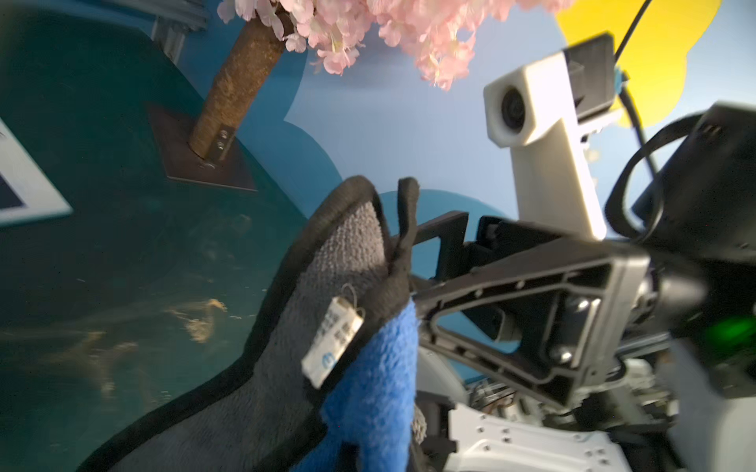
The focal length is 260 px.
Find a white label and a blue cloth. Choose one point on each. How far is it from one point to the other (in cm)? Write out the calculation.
White label: at (342, 321), depth ≈ 7.3 cm
Blue cloth: at (368, 407), depth ≈ 6.8 cm
Gap across the image ≈ 2.1 cm
Depth gap = 7.3 − 6.8 = 0.5 cm
Distance = √(gap across the image² + depth gap²) = √(2.1² + 0.5²) = 2.2 cm
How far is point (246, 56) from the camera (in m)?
0.331
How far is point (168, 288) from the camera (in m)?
0.314
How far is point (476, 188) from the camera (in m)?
0.471
